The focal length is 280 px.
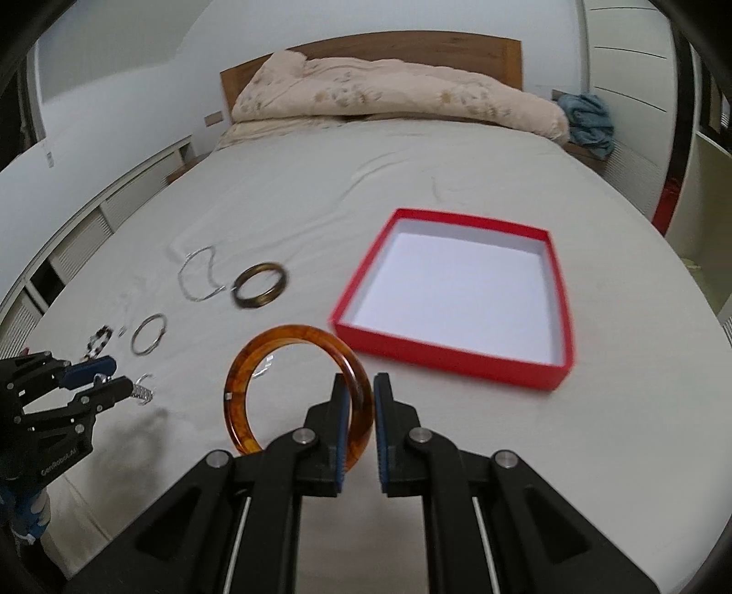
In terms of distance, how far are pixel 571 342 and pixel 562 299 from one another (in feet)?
0.176

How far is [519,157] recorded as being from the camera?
1.985ft

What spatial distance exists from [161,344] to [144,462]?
151 mm

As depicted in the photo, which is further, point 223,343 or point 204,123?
point 204,123

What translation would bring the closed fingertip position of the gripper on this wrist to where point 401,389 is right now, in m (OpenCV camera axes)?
(0.030, 0.029, 0.087)

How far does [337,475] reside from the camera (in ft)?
0.212

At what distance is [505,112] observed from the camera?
2.728 feet

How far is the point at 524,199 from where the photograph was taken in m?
0.423

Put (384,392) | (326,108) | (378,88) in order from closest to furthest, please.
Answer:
(384,392) → (378,88) → (326,108)

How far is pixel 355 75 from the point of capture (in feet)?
3.301

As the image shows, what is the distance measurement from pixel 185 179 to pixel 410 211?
3.397 feet

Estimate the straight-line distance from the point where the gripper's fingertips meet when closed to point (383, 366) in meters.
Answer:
0.106

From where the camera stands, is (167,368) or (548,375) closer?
(548,375)

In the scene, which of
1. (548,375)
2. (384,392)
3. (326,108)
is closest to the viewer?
(384,392)

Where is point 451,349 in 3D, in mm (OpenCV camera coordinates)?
(63, 30, 192)

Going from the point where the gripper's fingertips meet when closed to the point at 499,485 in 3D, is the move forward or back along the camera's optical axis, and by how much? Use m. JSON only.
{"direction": "back", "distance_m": 0.076}

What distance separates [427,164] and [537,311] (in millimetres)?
458

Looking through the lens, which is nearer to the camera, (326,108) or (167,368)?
(167,368)

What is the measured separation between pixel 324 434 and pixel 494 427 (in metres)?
0.160

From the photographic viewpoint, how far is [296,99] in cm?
100.6

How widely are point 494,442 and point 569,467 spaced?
0.071 metres

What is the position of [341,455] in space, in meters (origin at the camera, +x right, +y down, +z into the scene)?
(-0.006, 0.043, 0.074)

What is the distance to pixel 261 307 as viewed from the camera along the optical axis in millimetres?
303

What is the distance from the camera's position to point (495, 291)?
0.273 metres

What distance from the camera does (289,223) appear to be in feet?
1.415

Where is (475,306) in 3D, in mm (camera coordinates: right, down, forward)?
(111, -2, 263)

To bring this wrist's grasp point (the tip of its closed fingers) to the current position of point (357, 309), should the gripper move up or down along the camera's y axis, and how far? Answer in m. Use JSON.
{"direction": "up", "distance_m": 0.035}
